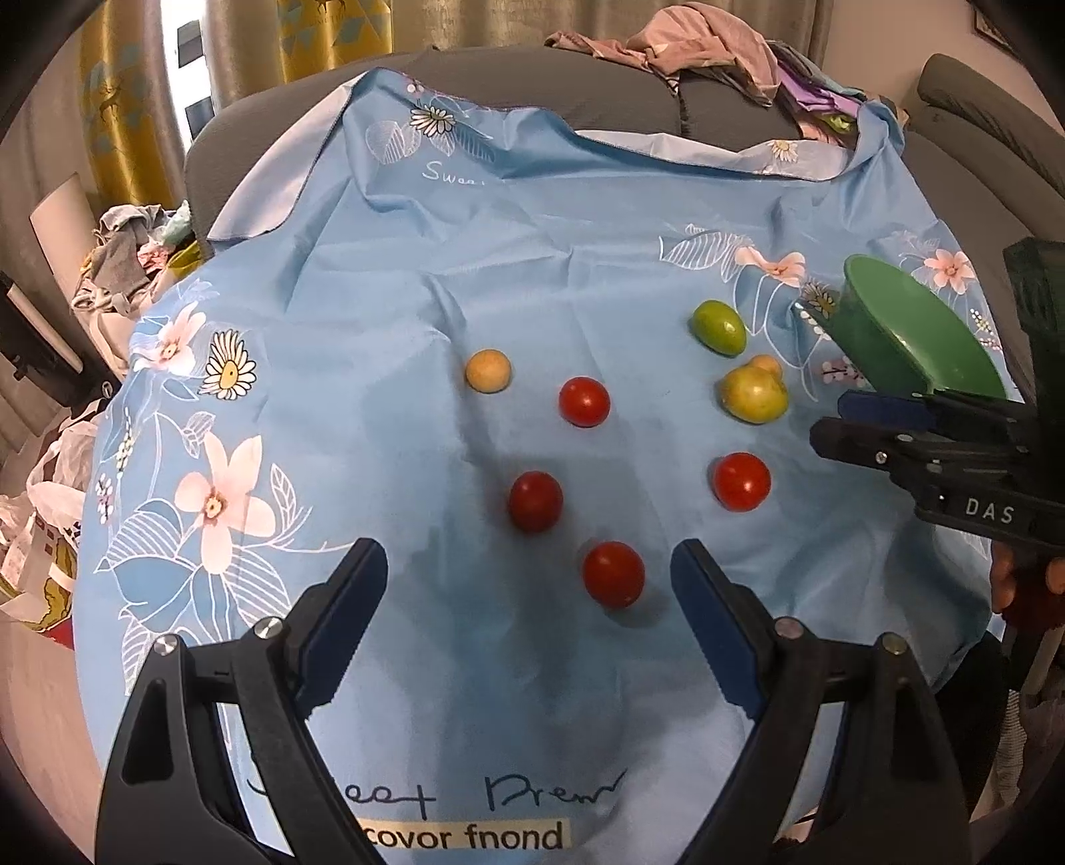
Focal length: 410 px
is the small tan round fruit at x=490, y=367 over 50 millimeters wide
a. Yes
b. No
b
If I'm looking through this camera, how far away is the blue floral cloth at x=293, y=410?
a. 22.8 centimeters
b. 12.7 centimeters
a
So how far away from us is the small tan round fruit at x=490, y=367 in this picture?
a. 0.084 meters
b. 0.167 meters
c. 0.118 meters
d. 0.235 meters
d
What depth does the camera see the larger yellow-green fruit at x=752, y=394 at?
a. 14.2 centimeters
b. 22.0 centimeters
b
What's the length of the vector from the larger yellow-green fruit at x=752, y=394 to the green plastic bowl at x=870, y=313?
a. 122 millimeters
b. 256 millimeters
a
